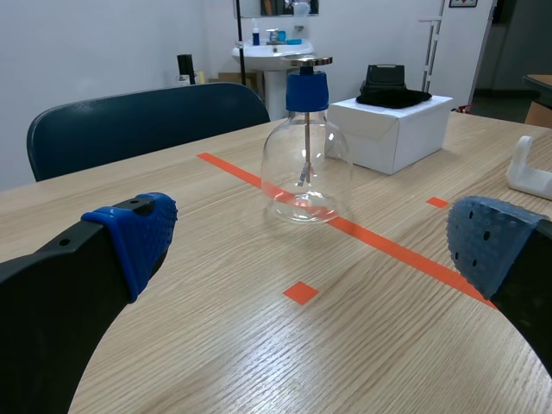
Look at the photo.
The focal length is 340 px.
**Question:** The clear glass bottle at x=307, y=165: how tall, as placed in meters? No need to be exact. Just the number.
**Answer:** 0.14

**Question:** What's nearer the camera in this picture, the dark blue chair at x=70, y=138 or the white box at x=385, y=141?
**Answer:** white box

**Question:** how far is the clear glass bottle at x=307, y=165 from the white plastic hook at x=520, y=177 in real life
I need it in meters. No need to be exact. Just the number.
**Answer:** 0.28

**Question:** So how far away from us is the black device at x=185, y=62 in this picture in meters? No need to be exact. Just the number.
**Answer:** 1.76

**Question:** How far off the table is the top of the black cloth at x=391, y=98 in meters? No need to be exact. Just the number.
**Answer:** 0.09

